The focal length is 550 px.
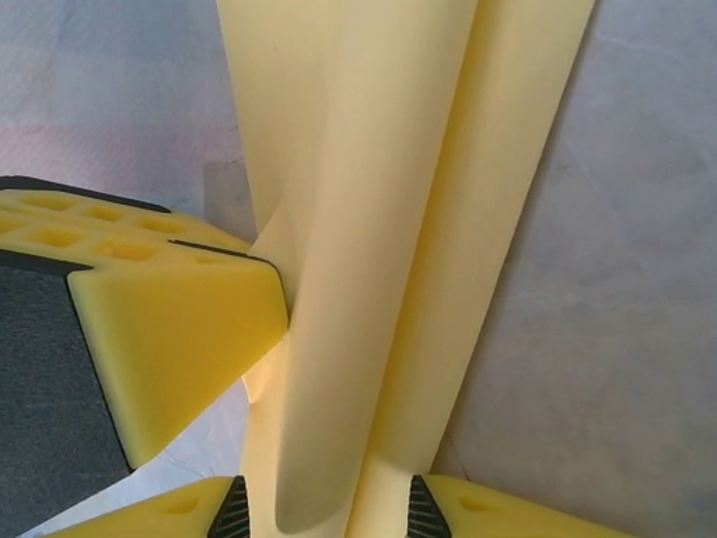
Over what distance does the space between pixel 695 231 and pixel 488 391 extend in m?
0.036

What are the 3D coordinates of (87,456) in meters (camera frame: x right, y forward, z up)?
(-0.045, 0.087, -0.031)

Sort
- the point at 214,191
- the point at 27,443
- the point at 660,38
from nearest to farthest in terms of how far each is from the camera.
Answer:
the point at 660,38, the point at 27,443, the point at 214,191

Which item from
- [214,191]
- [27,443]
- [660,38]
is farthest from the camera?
[214,191]

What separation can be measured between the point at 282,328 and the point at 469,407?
0.039 meters

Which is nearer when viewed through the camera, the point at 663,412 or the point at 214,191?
the point at 663,412

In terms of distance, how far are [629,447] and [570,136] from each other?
39mm

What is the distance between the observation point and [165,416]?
9.0 centimetres

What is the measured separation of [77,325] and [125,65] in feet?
0.312

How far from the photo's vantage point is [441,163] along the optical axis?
78mm

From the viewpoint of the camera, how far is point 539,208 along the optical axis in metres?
0.073

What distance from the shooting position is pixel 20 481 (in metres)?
0.087

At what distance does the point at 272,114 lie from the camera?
10.6 centimetres

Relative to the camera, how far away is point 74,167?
18.9 centimetres

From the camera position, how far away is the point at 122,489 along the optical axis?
0.219m

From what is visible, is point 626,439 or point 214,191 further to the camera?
point 214,191

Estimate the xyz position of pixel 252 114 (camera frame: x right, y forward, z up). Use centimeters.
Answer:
(-2.1, 11.0, 3.1)

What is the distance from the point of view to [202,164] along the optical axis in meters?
0.129

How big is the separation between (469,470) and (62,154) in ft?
0.598

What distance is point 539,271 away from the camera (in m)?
0.075

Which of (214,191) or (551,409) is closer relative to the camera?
(551,409)

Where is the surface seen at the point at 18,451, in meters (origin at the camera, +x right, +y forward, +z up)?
(-0.056, 0.085, -0.030)
